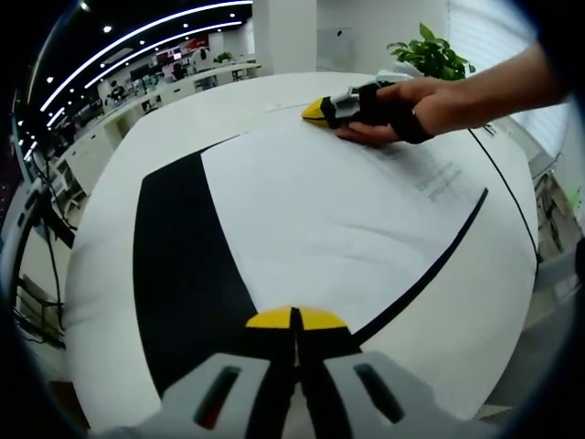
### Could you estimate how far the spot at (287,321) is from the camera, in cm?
It's roughly 9.1 centimetres from the lens.

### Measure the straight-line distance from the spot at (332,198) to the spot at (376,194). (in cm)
About 4.7 centimetres apart.

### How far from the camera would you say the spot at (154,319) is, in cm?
Somewhere near 11.1 centimetres.

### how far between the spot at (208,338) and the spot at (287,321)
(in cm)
That's roughly 6.7 centimetres.

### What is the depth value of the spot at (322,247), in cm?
Approximately 15.0 centimetres.

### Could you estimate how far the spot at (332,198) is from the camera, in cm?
Estimated at 18.3 centimetres.

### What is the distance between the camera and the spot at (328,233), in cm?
15.8 centimetres or so.

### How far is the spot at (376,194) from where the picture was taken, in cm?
Roughly 18.3 centimetres from the viewpoint.

